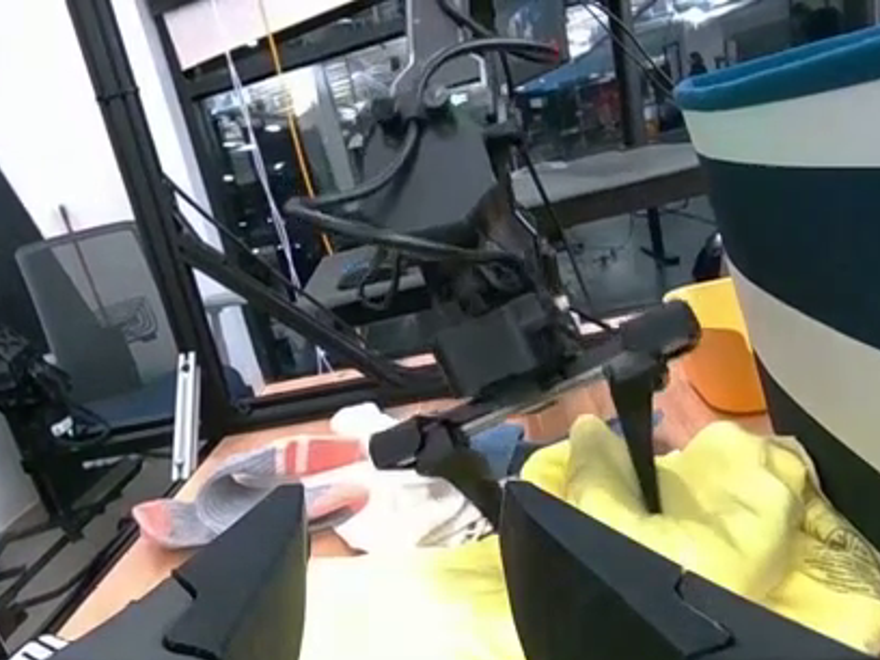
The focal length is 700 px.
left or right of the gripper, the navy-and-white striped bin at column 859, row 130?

right

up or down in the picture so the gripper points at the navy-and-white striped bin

up

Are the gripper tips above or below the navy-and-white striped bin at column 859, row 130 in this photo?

below

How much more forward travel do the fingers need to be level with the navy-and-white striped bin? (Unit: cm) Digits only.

11.3

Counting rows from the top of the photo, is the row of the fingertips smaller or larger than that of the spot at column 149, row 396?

larger

